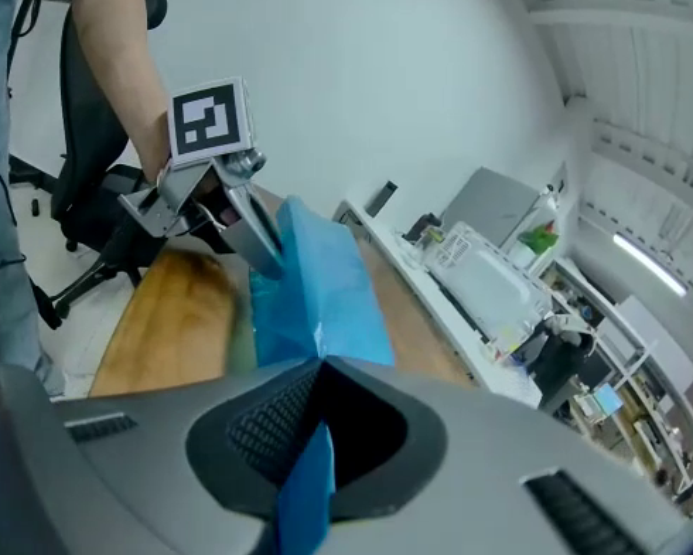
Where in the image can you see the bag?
(313, 283)

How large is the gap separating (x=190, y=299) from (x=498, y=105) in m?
1.813

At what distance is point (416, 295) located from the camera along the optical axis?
0.646m

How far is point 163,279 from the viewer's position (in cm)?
17.2

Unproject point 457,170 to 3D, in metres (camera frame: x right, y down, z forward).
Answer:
(0.756, -0.685, 1.240)

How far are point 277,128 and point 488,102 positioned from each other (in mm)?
1315

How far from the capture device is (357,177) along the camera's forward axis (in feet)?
3.611

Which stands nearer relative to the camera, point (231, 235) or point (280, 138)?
point (231, 235)

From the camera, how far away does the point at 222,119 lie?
11.5cm

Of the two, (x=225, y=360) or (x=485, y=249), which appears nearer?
(x=225, y=360)

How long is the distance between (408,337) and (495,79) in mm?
1627

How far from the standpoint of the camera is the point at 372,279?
53.4 cm

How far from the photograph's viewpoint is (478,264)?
719mm

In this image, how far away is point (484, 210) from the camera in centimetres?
117.7

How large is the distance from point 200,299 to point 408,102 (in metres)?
1.254

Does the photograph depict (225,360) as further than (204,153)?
Yes

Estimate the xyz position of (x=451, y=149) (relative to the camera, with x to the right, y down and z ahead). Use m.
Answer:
(0.678, -0.774, 1.128)

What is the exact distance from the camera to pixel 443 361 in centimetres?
43.2
